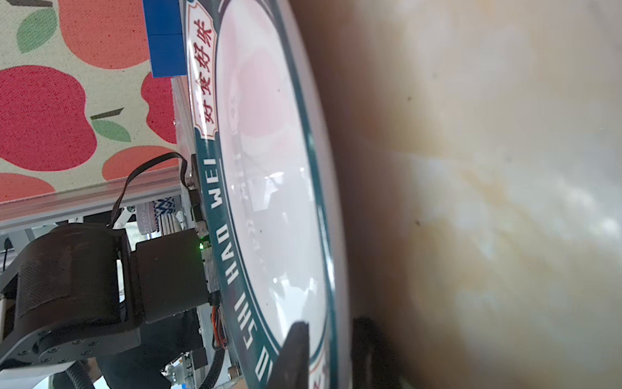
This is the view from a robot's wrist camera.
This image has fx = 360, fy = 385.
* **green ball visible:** no
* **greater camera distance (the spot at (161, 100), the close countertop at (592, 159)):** the spot at (161, 100)
